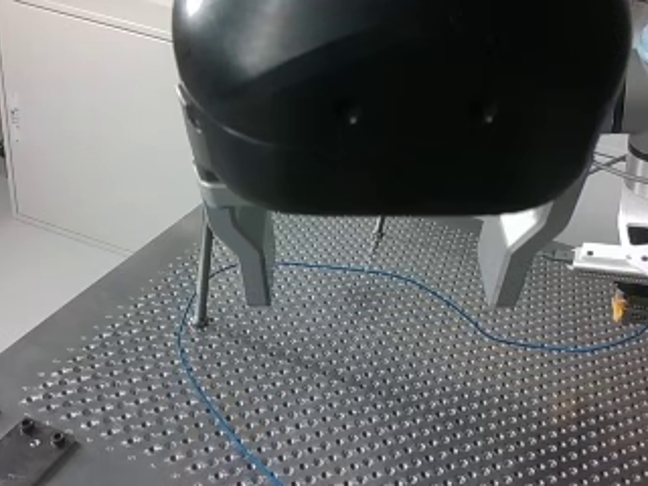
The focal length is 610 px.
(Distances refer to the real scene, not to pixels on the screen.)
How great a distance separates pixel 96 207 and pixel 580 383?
1.584 meters

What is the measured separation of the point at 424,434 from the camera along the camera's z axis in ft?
1.896

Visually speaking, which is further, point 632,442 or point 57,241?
point 57,241

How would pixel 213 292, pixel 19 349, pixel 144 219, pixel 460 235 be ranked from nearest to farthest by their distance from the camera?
pixel 19 349
pixel 213 292
pixel 460 235
pixel 144 219

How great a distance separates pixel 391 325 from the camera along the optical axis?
2.366 feet

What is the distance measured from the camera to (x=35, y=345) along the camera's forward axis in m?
0.595

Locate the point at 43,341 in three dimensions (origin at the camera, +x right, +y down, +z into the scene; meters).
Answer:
(-0.272, 0.096, 0.603)

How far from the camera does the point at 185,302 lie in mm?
692

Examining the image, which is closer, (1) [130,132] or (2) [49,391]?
(2) [49,391]

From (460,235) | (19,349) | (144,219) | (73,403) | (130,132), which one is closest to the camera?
(73,403)

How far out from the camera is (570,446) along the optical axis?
59.5cm

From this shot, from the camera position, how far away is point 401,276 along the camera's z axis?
0.809 metres

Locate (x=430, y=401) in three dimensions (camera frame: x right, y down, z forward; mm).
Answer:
(108, 162, 619)

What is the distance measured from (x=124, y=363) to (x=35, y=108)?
57.54 inches

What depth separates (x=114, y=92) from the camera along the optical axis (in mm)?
1688

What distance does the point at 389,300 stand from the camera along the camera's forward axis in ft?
2.514

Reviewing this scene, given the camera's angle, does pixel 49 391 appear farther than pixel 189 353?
No

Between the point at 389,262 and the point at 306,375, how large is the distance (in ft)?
0.907

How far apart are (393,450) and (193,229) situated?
0.422 m

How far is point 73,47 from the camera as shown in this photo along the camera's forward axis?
5.475ft

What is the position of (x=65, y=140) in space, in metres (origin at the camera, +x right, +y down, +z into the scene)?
(-0.750, -0.297, 1.820)

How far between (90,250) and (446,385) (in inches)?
61.28

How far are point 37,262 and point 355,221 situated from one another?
4.184ft
